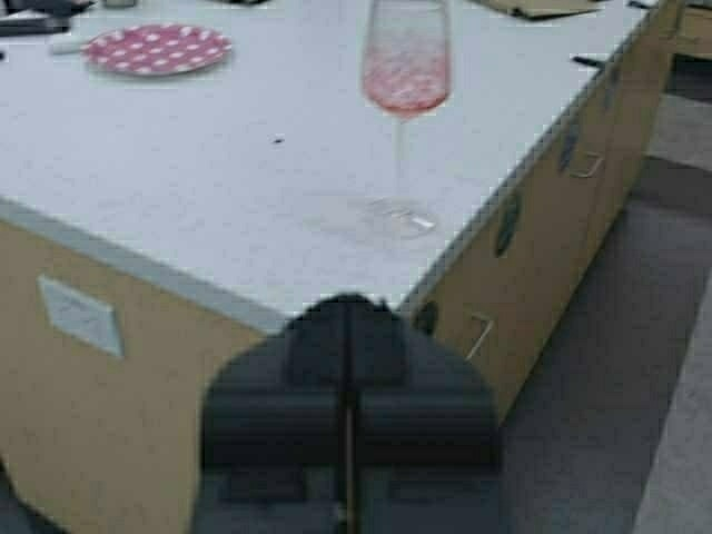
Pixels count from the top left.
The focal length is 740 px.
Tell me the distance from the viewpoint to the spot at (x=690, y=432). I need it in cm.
158.9 centimeters
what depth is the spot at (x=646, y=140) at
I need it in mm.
2315 millimeters
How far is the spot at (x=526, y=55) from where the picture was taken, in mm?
1093 millimeters
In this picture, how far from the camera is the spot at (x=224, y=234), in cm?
69.3 centimeters
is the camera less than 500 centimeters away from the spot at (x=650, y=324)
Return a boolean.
true
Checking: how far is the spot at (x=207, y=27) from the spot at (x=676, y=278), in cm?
145.9 centimeters
